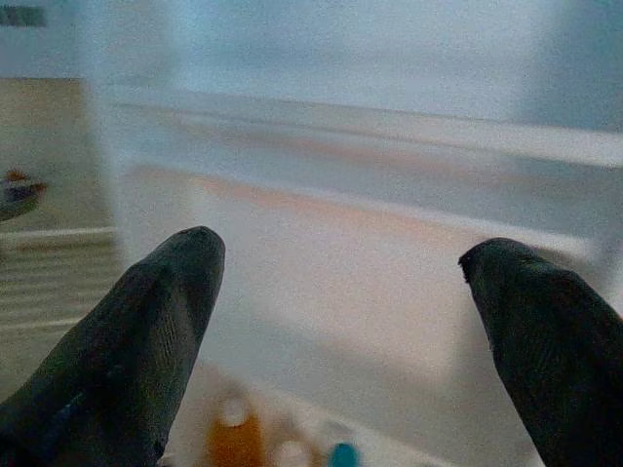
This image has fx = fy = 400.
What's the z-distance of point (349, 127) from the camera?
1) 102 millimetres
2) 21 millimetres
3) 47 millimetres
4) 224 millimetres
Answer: 4
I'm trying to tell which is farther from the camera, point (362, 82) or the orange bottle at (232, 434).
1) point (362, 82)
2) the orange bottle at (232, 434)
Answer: 2
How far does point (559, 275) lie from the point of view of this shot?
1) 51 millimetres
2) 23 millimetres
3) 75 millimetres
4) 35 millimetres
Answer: 3
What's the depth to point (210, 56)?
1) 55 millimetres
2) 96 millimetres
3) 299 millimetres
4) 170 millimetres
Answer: 3
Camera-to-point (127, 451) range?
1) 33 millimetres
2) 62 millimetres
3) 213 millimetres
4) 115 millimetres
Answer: 2
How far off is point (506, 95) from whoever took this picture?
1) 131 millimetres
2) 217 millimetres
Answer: 2
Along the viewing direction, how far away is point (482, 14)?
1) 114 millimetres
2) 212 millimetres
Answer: 2
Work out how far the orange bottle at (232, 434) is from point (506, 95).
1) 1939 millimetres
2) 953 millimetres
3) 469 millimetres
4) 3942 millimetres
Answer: 3
